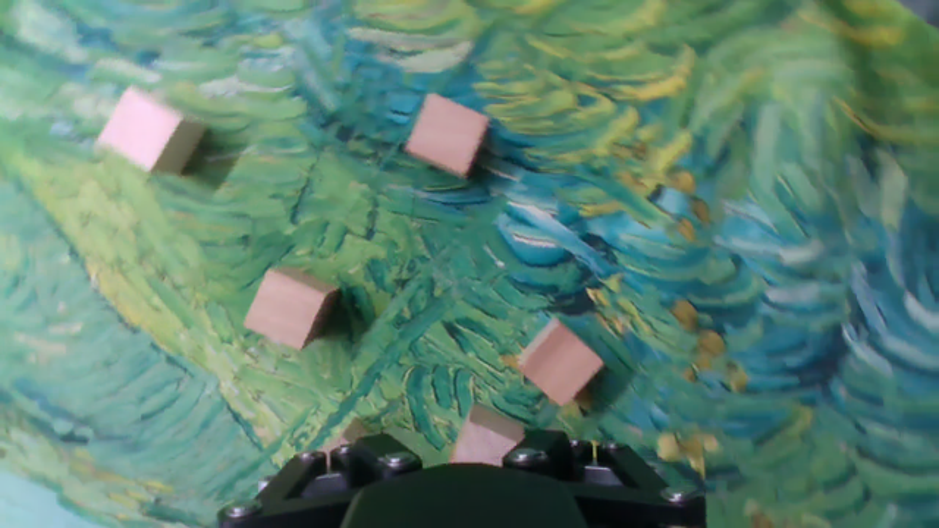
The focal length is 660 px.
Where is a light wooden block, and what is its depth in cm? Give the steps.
Position in the image: (559, 364)
Edge pixels: (534, 340), (583, 386)
Size in pixels = sqrt((583 - 534)**2 + (386 - 340)**2) = 67 px
True size ~ 3.2 cm
Distance = focal length * true size / size in pixels = 660 * 3.2 / 67 = 31.5 cm
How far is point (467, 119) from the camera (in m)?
0.309
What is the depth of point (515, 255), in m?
0.339
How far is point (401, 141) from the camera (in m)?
0.338
